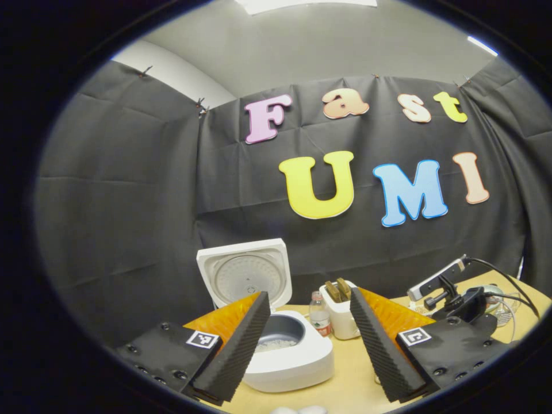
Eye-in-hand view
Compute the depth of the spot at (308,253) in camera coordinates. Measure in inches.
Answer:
32.8 inches
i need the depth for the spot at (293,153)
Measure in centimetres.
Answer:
90.2 centimetres
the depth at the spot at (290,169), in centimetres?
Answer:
88.9 centimetres
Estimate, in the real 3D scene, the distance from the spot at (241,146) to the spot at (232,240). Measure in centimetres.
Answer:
59.4 centimetres
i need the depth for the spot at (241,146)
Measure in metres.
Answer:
0.999 metres
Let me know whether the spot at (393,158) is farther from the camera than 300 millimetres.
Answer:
Yes
